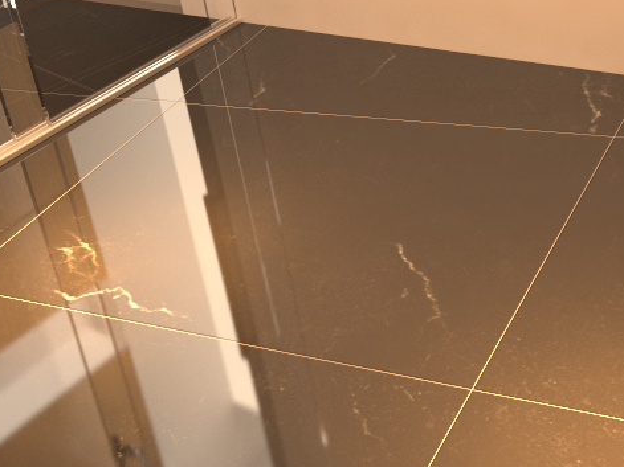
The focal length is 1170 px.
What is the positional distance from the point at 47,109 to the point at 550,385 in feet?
6.21

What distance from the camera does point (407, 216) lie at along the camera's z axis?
2.78 meters

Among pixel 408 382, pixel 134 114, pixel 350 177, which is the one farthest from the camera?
pixel 134 114

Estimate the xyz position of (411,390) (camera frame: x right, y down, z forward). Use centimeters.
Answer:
(19, 29, 224)

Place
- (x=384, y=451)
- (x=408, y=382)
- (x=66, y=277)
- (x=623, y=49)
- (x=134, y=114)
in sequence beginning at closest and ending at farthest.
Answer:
1. (x=384, y=451)
2. (x=408, y=382)
3. (x=66, y=277)
4. (x=623, y=49)
5. (x=134, y=114)

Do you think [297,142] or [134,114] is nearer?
[297,142]

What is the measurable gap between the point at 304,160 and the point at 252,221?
305 mm

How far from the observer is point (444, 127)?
313cm

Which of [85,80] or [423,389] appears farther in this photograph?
[85,80]

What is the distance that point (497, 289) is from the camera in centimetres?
248

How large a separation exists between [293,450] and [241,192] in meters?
1.00

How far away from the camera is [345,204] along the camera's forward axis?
2871 mm

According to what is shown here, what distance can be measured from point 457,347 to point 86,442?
740mm

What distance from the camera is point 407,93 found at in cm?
335

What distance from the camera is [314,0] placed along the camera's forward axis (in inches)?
149

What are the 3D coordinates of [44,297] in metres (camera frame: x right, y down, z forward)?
(-0.62, 0.15, 2.73)

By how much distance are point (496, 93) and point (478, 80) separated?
11cm

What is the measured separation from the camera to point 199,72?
373 centimetres

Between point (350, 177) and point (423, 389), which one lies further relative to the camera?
point (350, 177)

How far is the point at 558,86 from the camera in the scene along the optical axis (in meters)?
3.22

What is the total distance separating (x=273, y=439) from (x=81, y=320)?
646 mm

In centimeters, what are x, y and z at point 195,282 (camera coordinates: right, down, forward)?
(-27, 11, 268)

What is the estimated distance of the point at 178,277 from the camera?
2.71m
